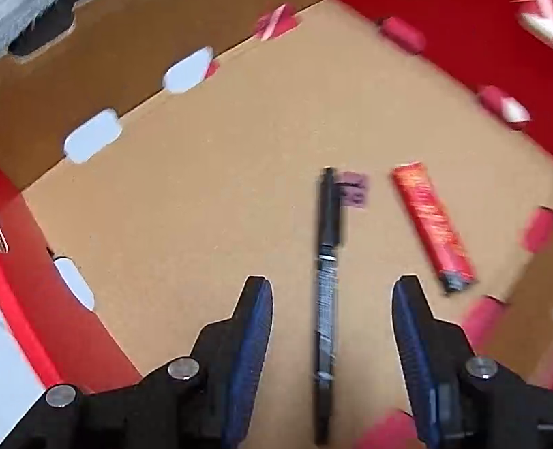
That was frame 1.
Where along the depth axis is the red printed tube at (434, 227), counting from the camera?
20.4 centimetres
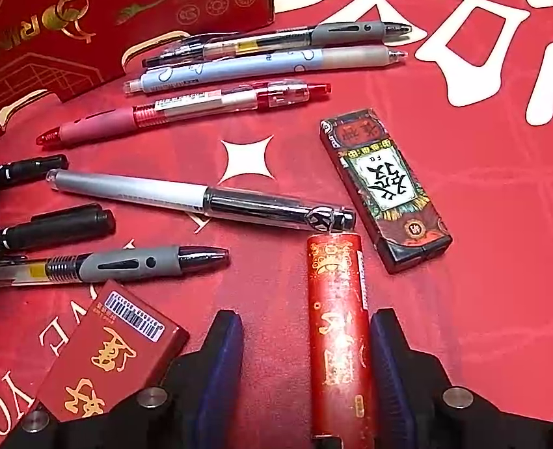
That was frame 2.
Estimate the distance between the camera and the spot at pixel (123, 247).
14.5 centimetres
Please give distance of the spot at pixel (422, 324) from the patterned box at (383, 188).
4.9 centimetres
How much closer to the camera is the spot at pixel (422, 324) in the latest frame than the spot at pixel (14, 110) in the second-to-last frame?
5.7 centimetres
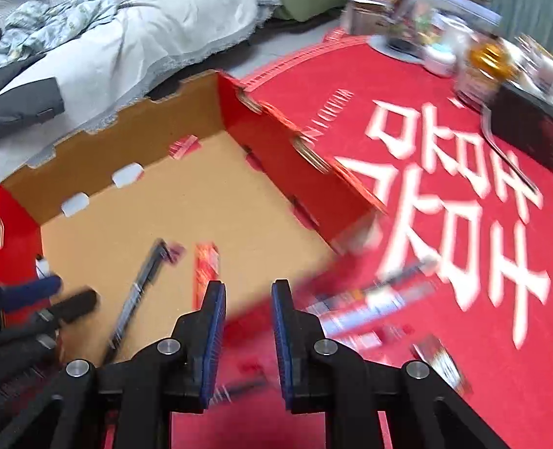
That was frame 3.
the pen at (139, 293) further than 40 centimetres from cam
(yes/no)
no
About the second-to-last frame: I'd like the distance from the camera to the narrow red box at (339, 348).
11.2 centimetres
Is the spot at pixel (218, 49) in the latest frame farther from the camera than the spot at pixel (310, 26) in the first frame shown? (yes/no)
yes
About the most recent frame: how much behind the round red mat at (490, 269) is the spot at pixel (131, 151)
5.9 centimetres
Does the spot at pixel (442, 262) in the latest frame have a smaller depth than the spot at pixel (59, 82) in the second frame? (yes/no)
no
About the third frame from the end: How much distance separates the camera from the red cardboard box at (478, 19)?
21.6 centimetres
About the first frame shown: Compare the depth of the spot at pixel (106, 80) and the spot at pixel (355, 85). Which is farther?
the spot at pixel (355, 85)
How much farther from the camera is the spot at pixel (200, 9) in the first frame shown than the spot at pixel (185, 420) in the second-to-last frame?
15.2 centimetres
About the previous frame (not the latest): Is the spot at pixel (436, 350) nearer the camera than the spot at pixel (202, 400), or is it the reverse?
the spot at pixel (202, 400)
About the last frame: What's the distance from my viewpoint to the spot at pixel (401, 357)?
21.1 centimetres
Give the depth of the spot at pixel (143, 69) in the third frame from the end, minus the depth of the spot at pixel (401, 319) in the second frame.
10.5 centimetres
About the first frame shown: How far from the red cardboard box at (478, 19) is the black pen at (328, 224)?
16.1 centimetres
